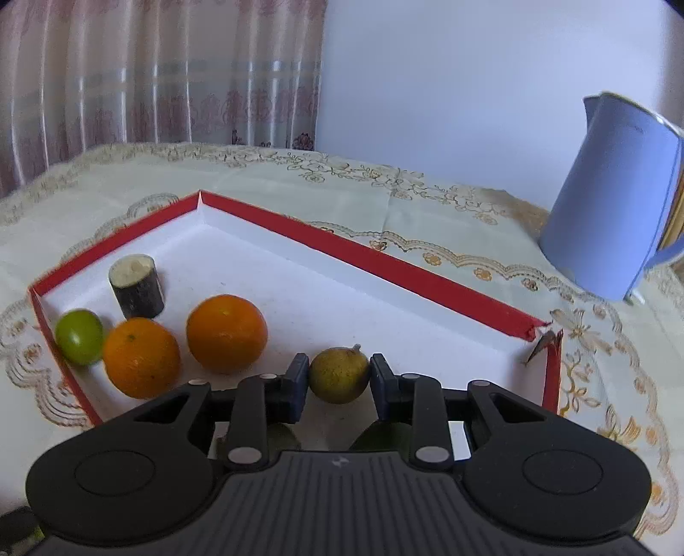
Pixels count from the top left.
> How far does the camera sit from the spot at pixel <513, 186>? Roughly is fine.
832 mm
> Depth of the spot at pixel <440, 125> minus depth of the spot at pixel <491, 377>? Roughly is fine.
689 mm
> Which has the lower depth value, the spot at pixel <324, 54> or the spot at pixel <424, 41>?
The spot at pixel <424, 41>
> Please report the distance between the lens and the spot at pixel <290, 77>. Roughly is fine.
982 mm
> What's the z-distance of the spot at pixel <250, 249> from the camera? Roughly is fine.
261 mm
